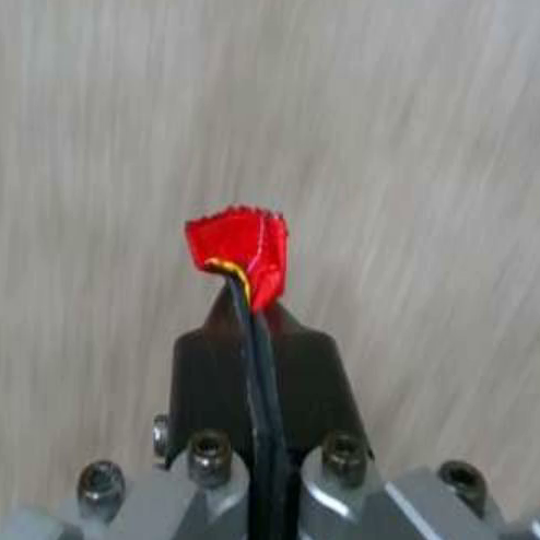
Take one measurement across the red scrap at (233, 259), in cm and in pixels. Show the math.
True size ≈ 2.4 cm
Edges: (191, 258), (287, 261)
Apparent size = √((287 - 191)² + (261 - 258)²) = 96 px
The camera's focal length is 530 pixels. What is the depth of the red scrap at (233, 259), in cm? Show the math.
Distance from the camera = focal length · true size / apparent size = 530 · 2.4 / 96 = 13.2 cm
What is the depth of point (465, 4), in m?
0.198
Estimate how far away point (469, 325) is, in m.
0.168
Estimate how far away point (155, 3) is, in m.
0.195
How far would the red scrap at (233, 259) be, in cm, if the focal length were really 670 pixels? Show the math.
Distance from the camera = focal length · true size / apparent size = 670 · 2.4 / 96 = 16.8 cm
